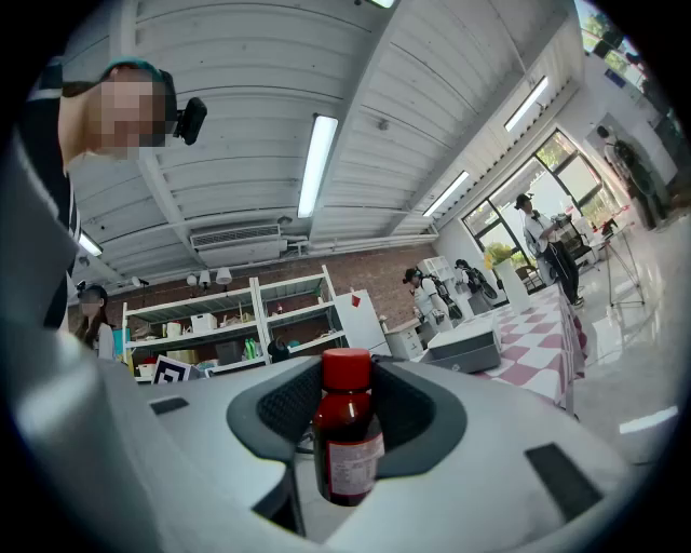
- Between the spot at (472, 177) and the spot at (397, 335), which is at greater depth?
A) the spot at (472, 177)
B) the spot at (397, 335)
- A)
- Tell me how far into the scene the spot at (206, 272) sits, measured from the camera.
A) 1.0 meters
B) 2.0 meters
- B)
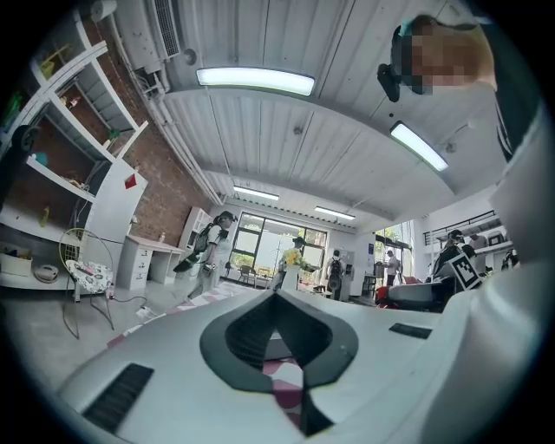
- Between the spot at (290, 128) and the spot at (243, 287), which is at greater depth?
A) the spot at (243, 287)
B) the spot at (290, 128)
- B)
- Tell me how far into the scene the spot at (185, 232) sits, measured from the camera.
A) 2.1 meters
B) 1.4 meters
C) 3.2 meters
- C)
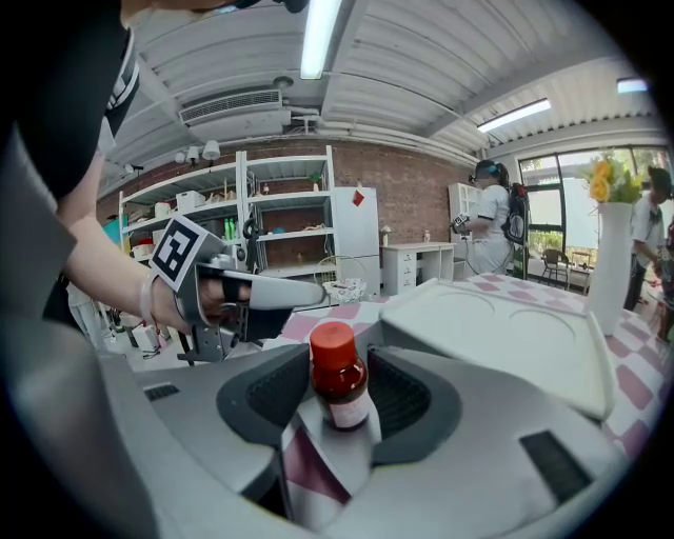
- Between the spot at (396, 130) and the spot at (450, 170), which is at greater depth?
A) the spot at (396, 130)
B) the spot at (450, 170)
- B)
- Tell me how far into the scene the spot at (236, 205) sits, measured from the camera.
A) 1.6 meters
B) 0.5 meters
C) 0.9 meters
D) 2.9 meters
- A)
